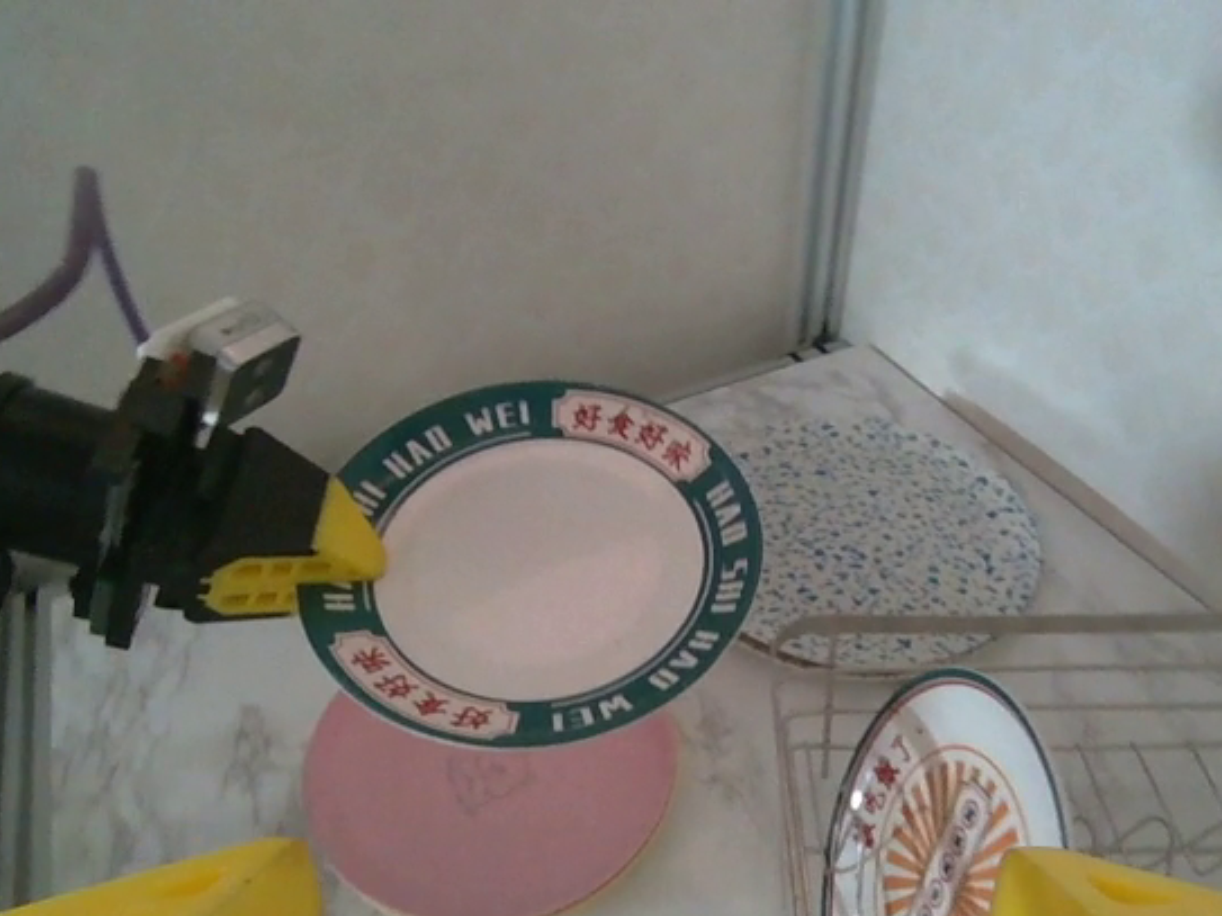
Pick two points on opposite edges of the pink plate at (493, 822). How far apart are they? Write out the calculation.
Actual size: about 18.2 cm
Opposite edges: (304, 806), (657, 826)
Apparent size = sqrt((657 - 304)^2 + (826 - 806)^2) = 354 px
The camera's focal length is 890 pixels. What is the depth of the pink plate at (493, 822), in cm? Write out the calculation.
Depth = focal length * actual size / apparent size = 890 * 18.2 / 354 = 45.8 cm
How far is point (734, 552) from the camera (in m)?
0.35
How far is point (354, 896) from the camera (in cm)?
46.1
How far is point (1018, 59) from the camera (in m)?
0.57
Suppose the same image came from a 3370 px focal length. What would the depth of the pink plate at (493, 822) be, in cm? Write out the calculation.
Depth = focal length * actual size / apparent size = 3370 * 18.2 / 354 = 173.3 cm
